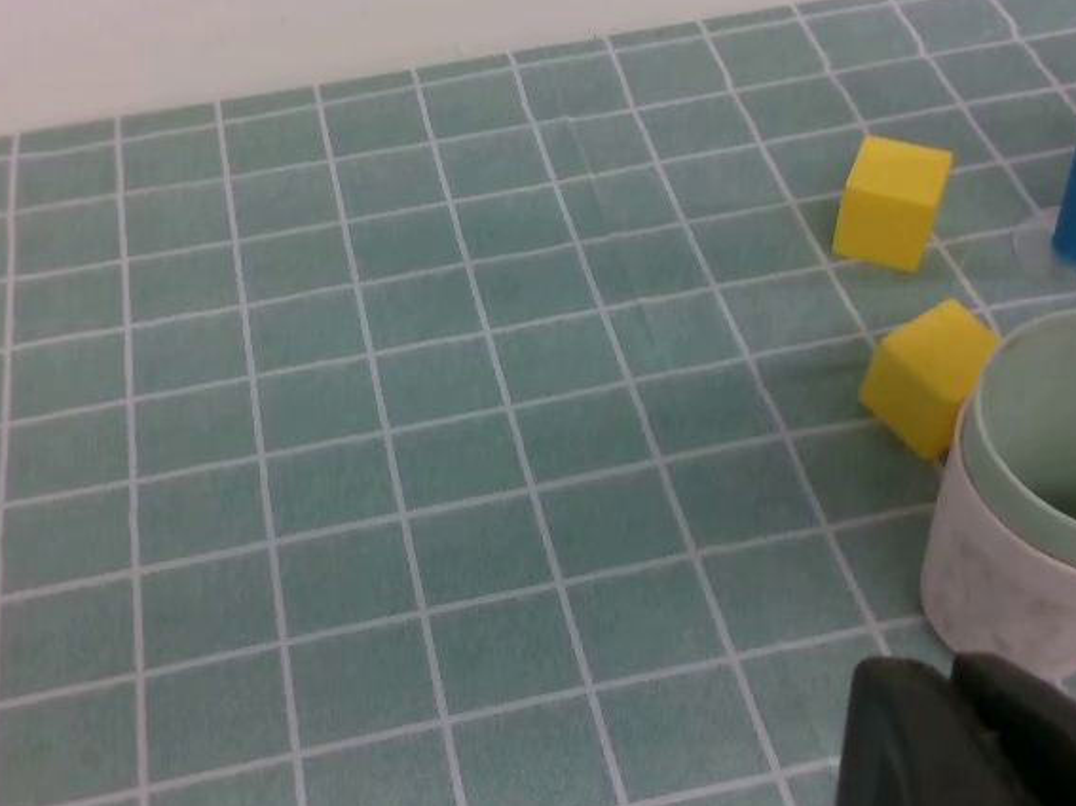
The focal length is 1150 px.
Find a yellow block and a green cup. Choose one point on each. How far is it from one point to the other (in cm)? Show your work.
Yellow block: pixel (896, 181), depth ~ 47.1 cm
Green cup: pixel (1031, 425), depth ~ 35.5 cm
Difference across the image ~ 10.2 cm
Depth difference = 47.1 - 35.5 = 11.6 cm
Straight-line distance = sqrt(difference across the image**2 + depth difference**2) = sqrt(10.2**2 + 11.6**2) = 15.4 cm
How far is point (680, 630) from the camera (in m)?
0.396
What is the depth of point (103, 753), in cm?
38.0
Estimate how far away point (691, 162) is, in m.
0.542
